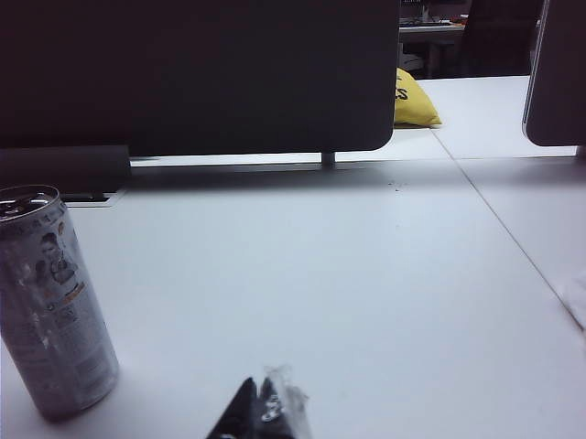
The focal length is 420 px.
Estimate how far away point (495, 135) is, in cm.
77.6
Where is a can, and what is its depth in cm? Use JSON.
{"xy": [50, 301], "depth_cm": 24.4}
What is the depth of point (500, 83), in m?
1.207
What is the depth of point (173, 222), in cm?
52.5
